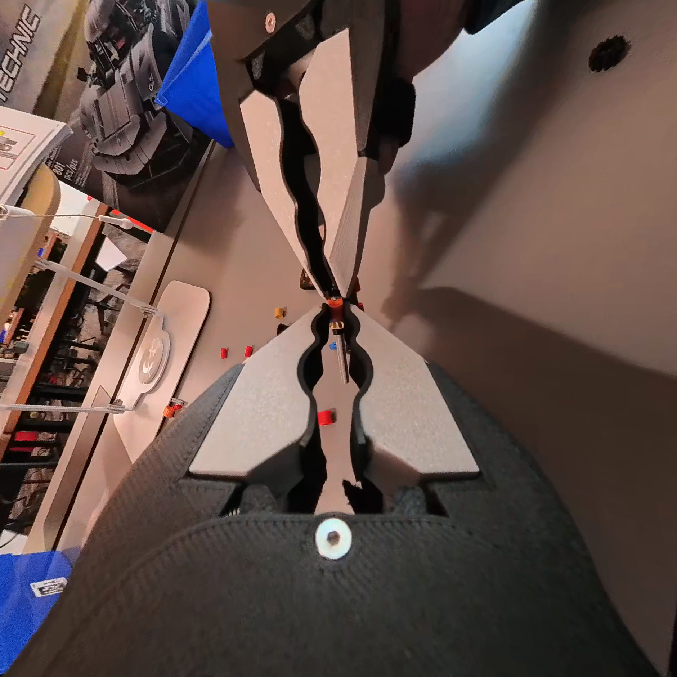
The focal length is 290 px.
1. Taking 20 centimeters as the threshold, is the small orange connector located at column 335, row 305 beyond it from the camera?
no
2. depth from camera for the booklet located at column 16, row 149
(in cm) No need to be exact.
Around 27 centimeters.
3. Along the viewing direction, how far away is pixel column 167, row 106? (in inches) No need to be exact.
I'd say 16 inches.
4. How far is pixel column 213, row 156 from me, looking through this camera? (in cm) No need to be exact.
Its depth is about 50 centimeters.
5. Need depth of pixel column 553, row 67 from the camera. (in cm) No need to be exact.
Roughly 16 centimeters from the viewpoint.
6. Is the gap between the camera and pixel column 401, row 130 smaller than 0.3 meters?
yes
